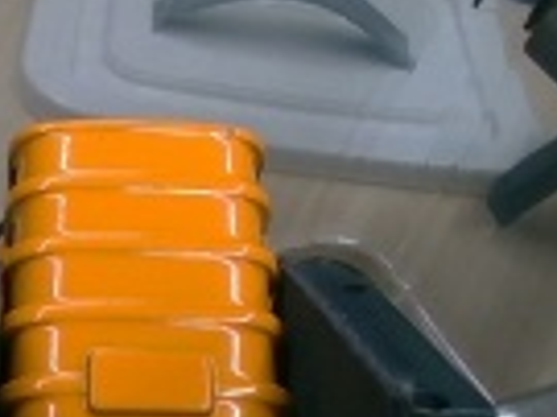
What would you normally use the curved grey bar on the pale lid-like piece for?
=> Lifting or carrying it
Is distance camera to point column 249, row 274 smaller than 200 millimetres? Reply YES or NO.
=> YES
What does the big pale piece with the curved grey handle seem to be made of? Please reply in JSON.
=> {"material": "plastic"}
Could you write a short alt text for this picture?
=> A shiny, ribbed orange object sits beside a dark gripper part, with a pale grey lid-like piece behind it.
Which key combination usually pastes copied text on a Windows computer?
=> Ctrl+V
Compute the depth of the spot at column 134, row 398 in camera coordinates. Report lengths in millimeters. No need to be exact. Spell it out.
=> eighty-seven millimetres
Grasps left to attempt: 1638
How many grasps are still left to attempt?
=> 1638 grasps
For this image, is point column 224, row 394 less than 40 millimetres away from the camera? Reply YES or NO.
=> NO
